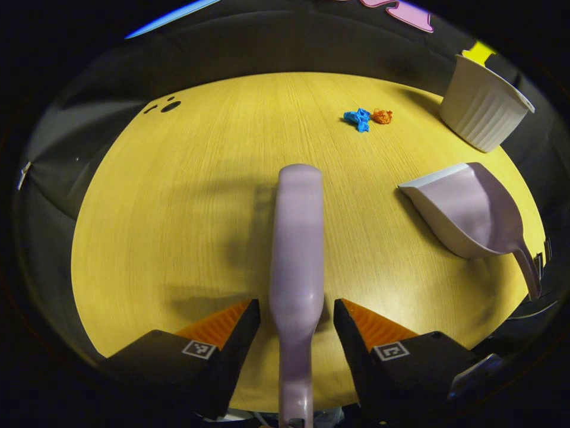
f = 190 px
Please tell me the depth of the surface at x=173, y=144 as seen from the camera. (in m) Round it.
About 0.26 m.
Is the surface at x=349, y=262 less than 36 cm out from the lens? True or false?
True.
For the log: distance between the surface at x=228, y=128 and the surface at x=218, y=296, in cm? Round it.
27 cm
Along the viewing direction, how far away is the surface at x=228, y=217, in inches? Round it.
It's roughly 8 in from the lens.
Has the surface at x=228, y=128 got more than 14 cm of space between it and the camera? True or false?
True.
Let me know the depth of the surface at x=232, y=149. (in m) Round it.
About 0.24 m.
